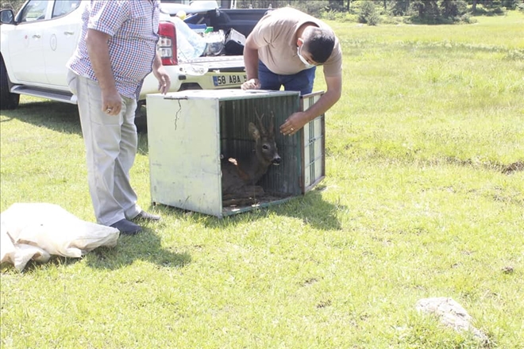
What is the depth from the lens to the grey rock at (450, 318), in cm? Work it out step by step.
Edge pixels: (416, 302), (488, 339)
Actual size across the view: about 40.8 cm
Size in pixels = sqrt((488 - 416)^2 + (339 - 302)^2) = 81 px
Focal length: about 590 px
Distance from the camera = focal length * actual size / size in pixels = 590 * 40.8 / 81 = 297.2 cm
